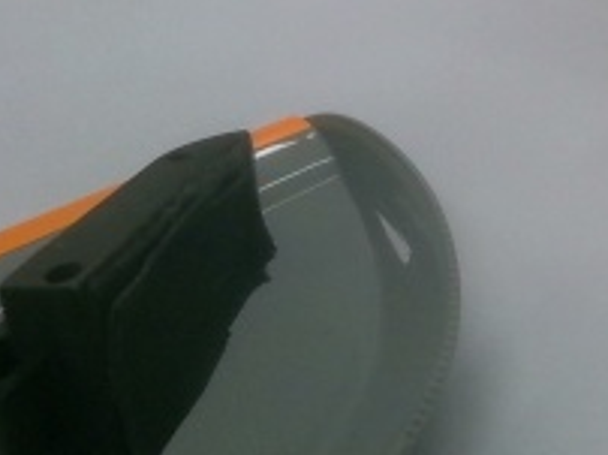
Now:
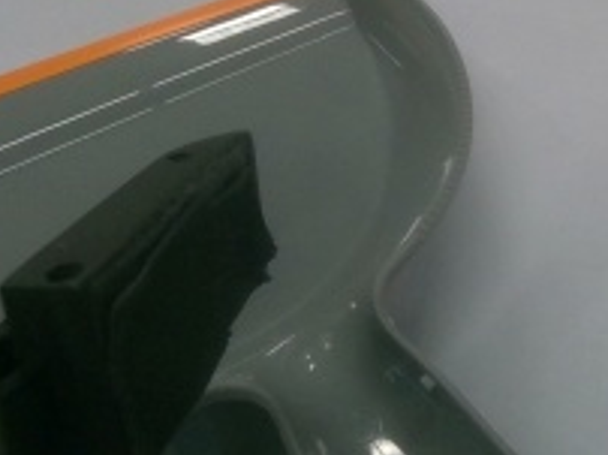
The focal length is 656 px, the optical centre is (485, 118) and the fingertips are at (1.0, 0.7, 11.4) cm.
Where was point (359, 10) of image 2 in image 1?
[343, 158]
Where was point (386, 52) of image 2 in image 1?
[370, 205]
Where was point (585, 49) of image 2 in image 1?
[567, 193]
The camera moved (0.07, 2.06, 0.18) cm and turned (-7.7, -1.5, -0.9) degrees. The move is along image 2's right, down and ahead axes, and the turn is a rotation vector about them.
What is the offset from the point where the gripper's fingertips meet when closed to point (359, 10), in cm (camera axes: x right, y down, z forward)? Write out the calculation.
In image 1: (343, 158)
Lens distortion: small
Corrected for the turn = (343, 158) rotated by (7.7, 1.5, 0.9) degrees = (361, 68)
Parallax in y = 68 − 10 = 58 px
Pixels from centre = 68 − 118 = -50 px
Depth = (focal length × move down − pixels from centre × move ahead) / parallax = (656 × 2.06 − (-50) × 0.18) / 58 = (1351.36 − (-9)) / 58 = 1360.36 / 58 = 23.5 cm
Right of the camera = (x − centre x) × depth / focal length = (359 − 485) × 23.5 / 656 = -4.5 cm
Down from the camera = (y − centre y) × depth / focal length = (10 − 118) × 23.5 / 656 = -3.9 cm
From the fingertips = (right, down, depth) − fingertips = (-4.5, -3.9, 23.5) − (1.0, 0.7, 11.4) = (-5.5, -4.6, 12.1) cm
Between the fingers? no
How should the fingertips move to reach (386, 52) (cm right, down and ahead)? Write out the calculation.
In image 1: (370, 205)
Lens distortion: small
Corrected for the turn = (370, 205) rotated by (7.7, 1.5, 0.9) degrees = (388, 115)
Parallax in y = 115 − 52 = 63 px
Pixels from centre = 115 − 118 = -3 px
Depth = (focal length × move down − pixels from centre × move ahead) / parallax = (656 × 2.06 − (-3) × 0.18) / 63 = (1351.36 − (-0.54)) / 63 = 1351.9 / 63 = 21.5 cm
Right of the camera = (x − centre x) × depth / focal length = (386 − 485) × 21.5 / 656 = -3.2 cm
Down from the camera = (y − centre y) × depth / focal length = (52 − 118) × 21.5 / 656 = -2.2 cm
From the fingertips = (right, down, depth) − fingertips = (-3.2, -2.2, 21.5) − (1.0, 0.7, 11.4) = (-4.2, -2.9, 10.1) cm
Between the fingers? no
